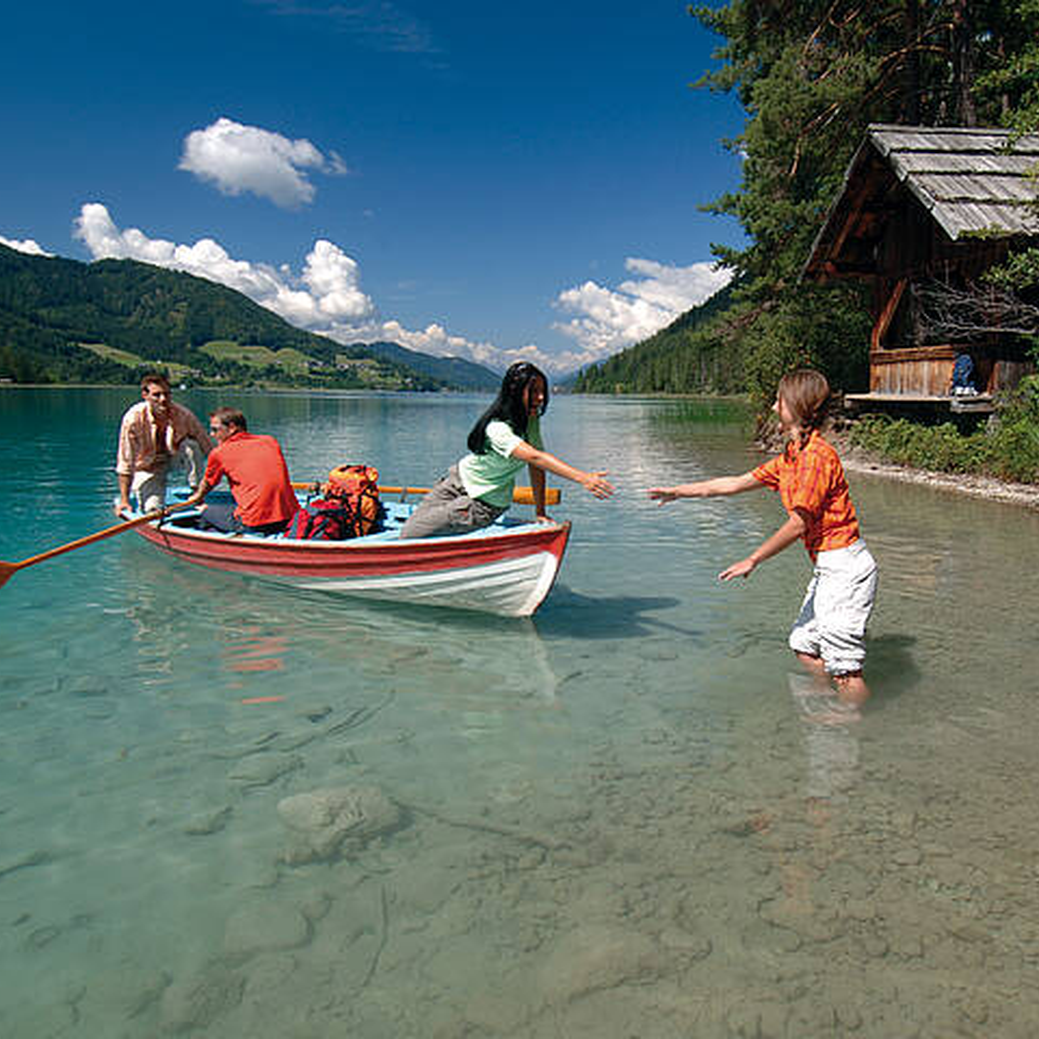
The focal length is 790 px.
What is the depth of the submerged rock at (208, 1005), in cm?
296.7
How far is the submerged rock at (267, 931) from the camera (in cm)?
334.8
